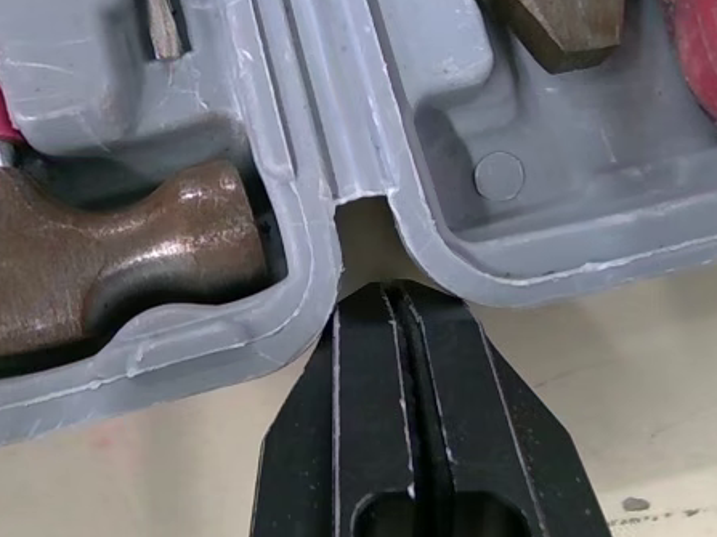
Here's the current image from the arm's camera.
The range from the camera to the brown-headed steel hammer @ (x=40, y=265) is 83 millimeters.
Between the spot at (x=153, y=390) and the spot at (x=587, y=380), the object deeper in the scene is the spot at (x=587, y=380).
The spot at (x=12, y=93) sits 86 millimeters from the camera.
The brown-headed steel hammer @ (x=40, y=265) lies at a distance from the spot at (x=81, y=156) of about 19 millimeters.
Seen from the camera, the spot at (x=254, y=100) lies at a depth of 86 millimeters.
